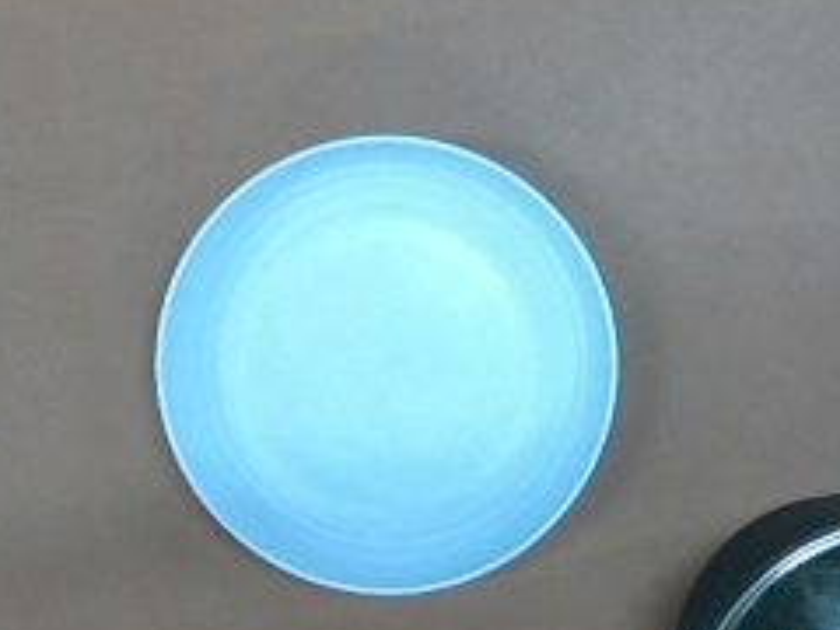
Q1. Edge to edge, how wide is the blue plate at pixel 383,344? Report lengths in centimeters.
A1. 20.0 cm

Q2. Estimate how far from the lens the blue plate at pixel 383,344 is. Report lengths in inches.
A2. 24.0 in

